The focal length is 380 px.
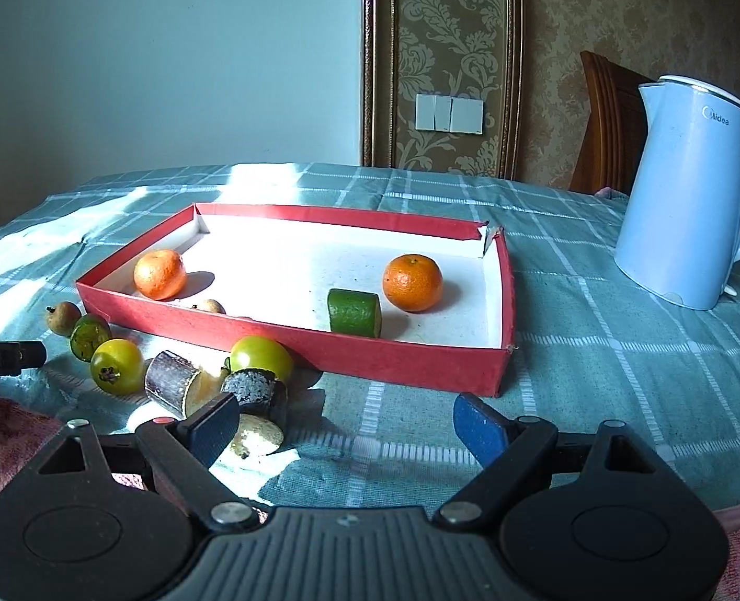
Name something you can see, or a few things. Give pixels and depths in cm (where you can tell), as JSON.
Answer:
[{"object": "small brown fruit", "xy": [209, 306], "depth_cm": 23.6}, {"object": "light blue kettle", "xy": [686, 197]}, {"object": "wooden chair", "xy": [607, 123], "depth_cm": 84.8}, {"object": "red box", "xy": [403, 364], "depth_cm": 20.8}]

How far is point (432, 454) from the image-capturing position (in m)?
0.181

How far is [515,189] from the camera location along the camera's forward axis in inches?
24.06

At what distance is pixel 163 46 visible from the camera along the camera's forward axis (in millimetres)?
729

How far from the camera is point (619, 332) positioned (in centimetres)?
27.3

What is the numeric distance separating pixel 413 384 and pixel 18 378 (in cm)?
27.7

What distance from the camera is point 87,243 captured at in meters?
0.398

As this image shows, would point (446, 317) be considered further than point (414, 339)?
Yes

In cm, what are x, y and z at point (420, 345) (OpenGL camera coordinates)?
(2.6, -2.3, -19.9)

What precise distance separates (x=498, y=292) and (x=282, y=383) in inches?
6.91

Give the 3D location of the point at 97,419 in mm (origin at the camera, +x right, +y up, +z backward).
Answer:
(-155, -69, -176)

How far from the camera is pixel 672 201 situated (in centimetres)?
29.9

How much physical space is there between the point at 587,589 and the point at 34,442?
0.232 m

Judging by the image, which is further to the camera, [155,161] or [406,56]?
[155,161]

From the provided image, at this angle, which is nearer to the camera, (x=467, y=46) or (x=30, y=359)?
(x=30, y=359)

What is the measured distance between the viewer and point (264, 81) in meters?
0.812

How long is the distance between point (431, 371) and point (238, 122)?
2.902ft

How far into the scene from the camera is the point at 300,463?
0.172 metres
